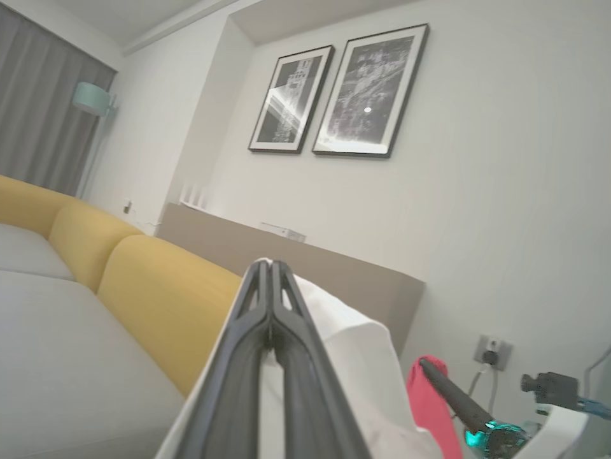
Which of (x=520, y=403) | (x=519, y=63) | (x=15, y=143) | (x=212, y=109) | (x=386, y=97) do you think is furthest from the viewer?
(x=15, y=143)

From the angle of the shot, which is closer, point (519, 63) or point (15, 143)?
point (519, 63)

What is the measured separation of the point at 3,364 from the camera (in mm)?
620

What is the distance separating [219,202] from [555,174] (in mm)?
1672

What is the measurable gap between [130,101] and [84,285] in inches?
80.45

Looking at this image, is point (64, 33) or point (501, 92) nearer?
point (501, 92)

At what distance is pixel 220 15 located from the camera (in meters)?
2.152

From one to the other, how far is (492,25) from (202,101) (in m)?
1.579

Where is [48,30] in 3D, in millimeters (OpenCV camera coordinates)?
(-2470, -1939, 2699)

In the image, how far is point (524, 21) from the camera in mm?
1287

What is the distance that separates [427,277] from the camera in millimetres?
1218

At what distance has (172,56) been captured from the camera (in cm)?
245.9

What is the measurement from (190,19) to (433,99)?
207.3 cm

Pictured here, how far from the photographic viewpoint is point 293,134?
5.846ft

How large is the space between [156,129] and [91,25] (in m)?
1.863

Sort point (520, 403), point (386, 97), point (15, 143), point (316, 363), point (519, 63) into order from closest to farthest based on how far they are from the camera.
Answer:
point (316, 363), point (520, 403), point (519, 63), point (386, 97), point (15, 143)

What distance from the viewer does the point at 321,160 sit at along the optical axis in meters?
1.653

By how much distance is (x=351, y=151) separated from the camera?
1543mm

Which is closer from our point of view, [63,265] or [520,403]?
[520,403]

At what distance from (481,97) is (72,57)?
144.65 inches

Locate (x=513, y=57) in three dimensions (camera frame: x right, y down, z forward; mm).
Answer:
(789, -655, 1272)

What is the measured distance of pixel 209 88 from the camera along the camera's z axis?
203.2 cm

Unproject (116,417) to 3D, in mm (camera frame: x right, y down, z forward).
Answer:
(-429, 430, 633)
